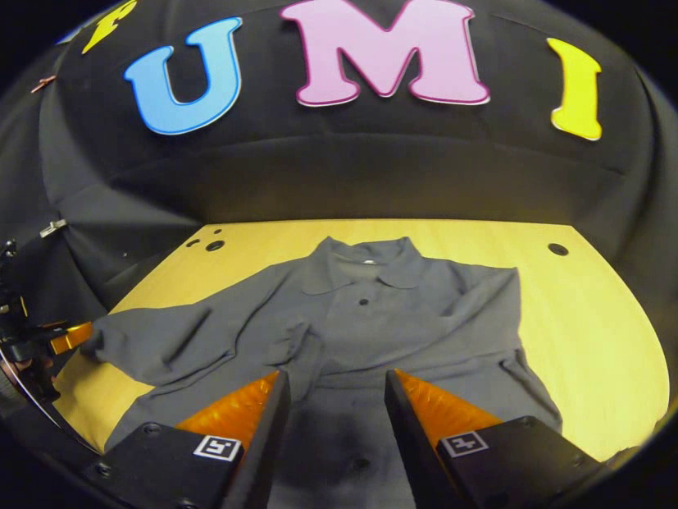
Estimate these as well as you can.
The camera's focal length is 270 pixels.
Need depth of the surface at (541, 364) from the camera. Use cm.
The camera is 24.4 cm from the surface at (541, 364).
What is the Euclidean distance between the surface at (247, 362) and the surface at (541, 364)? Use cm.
My estimate is 40.1 cm.
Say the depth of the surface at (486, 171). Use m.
The camera is 0.490 m from the surface at (486, 171).
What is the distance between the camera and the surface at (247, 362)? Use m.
Approximately 0.311 m.
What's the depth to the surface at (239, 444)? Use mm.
Approximately 63 mm.
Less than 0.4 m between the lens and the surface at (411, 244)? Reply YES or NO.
NO
